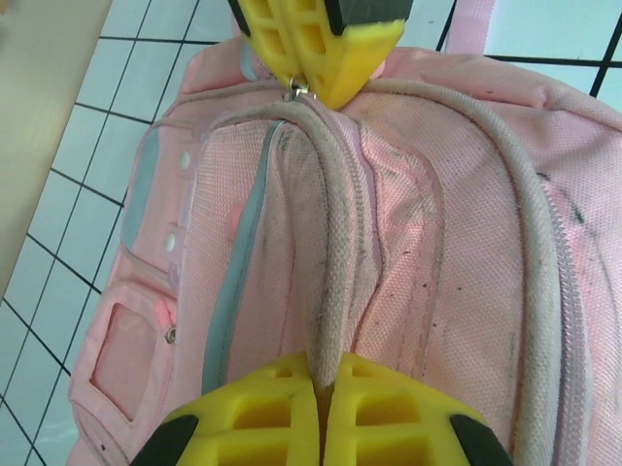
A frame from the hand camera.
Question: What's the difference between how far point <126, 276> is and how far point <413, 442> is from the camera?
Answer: 10.3 inches

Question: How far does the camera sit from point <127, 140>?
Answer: 17.9 inches

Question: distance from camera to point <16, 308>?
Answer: 20.6 inches

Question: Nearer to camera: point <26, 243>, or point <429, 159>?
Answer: Point <429, 159>

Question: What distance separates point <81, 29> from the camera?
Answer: 20.7 inches

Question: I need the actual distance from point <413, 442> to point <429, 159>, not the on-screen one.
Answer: 3.0 inches

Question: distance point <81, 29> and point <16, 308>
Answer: 15.6 inches

